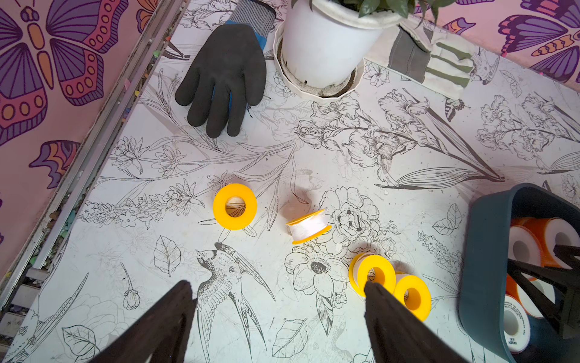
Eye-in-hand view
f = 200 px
- True or false: from the camera, it is false that the glove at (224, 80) is left of the roll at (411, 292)?
- false
- If the picture were mirrored vertically, on which side of the roll would the glove show up, right or left?
- left
- Counting pixel rows from the top of the image, which of the roll or the glove has the higher row index?
- the roll
